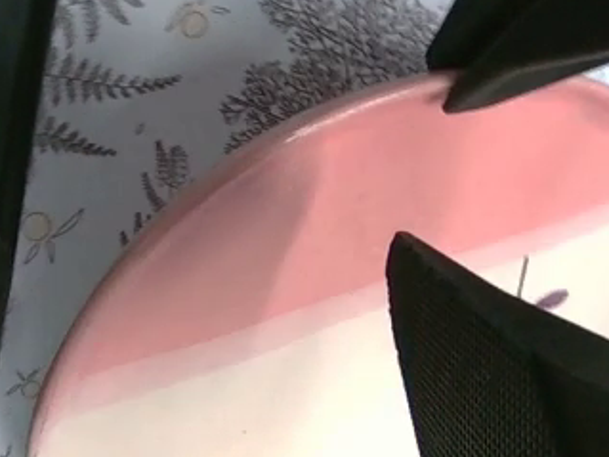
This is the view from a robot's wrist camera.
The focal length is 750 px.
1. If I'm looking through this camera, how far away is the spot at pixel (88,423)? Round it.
0.18 meters
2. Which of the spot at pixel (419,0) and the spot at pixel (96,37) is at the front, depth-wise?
the spot at pixel (96,37)
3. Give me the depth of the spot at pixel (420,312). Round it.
0.13 meters
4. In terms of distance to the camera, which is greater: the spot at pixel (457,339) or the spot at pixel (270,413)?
the spot at pixel (270,413)
